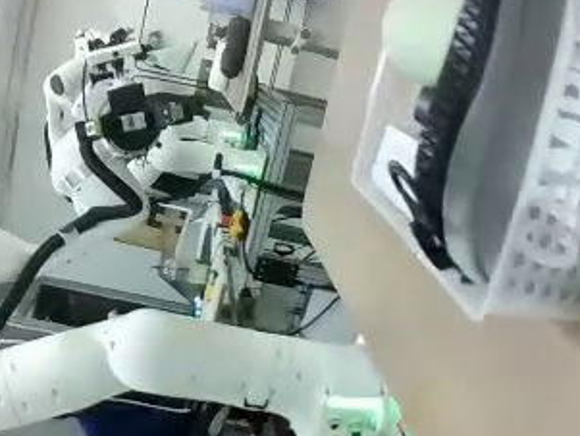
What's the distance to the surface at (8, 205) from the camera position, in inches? About 215.4 inches.
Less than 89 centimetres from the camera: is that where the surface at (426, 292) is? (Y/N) Y.
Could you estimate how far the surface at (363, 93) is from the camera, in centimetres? About 88.9 centimetres.
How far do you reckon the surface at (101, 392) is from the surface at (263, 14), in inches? About 57.5 inches.
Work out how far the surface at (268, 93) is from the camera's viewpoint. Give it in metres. About 2.392 metres.
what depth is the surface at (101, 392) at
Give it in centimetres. About 87.7 centimetres.
